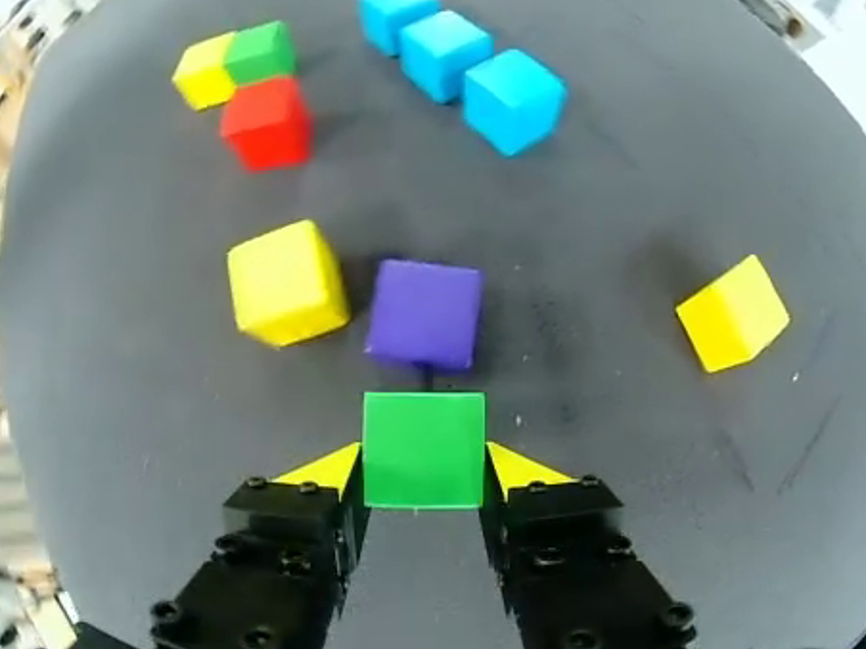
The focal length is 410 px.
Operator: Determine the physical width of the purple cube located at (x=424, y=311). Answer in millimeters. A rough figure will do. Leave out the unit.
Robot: 30
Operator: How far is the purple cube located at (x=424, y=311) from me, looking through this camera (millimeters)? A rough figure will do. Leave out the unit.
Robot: 115
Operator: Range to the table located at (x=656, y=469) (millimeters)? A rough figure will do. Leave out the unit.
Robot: 127
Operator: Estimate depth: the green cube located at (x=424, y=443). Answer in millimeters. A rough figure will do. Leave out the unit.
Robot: 94
